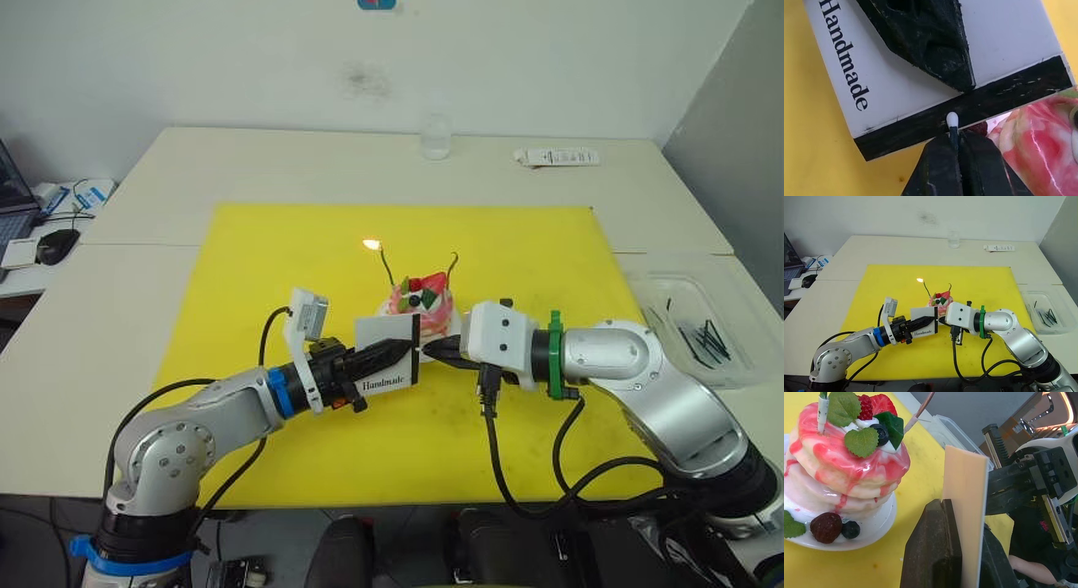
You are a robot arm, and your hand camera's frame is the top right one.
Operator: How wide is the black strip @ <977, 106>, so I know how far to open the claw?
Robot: From the image, the width of the black strip @ <977, 106> is estimated at 11 mm.
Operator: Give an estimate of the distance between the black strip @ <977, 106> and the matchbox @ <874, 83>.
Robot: The straight-line distance between the black strip @ <977, 106> and the matchbox @ <874, 83> is 41 mm.
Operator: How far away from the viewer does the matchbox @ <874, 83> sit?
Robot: The matchbox @ <874, 83> has a depth from the camera of 122 mm.
